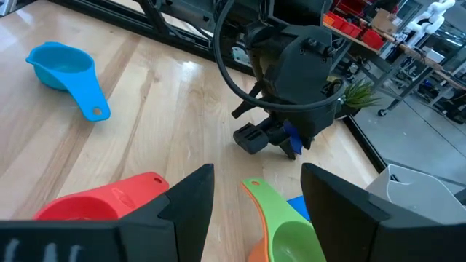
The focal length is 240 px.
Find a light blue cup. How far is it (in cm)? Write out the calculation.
Location: (62, 62)
Edge pixels: (38, 46), (106, 102)
Span in the image = sqrt((106 - 38)^2 + (102 - 46)^2) = 88 px
True span: about 11.2 cm
Distance = focal length * true span / span in the image = 240 * 11.2 / 88 = 30.5 cm
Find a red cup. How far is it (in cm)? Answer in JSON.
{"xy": [107, 202], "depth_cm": 19.9}
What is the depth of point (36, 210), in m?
0.197
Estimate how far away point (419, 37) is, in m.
2.784
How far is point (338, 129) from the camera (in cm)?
57.4
